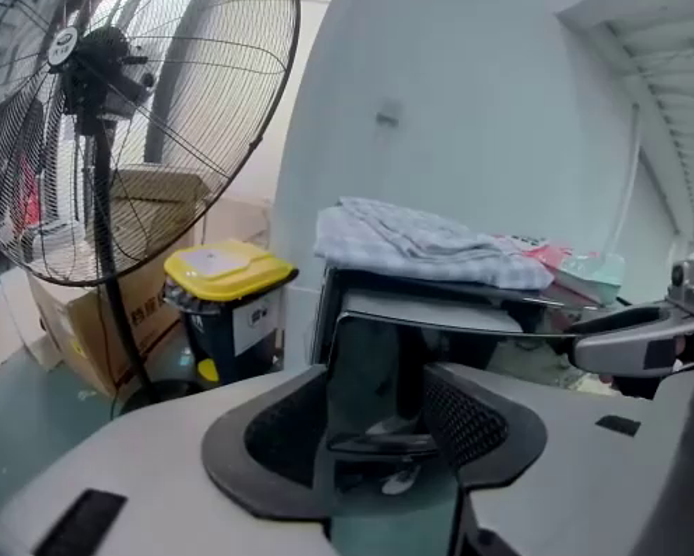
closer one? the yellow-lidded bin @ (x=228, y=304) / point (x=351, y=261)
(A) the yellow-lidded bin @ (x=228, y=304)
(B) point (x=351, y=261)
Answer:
B
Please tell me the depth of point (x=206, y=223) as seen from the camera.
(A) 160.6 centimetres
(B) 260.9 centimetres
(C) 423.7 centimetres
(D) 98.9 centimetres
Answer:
D
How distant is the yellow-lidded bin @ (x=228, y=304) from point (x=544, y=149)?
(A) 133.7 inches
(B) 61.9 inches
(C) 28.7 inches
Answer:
B
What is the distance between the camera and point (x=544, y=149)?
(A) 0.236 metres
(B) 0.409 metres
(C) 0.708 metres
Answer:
C
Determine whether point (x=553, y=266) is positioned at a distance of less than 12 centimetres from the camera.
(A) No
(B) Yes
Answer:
A
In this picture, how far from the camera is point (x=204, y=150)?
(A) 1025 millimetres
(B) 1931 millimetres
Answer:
A
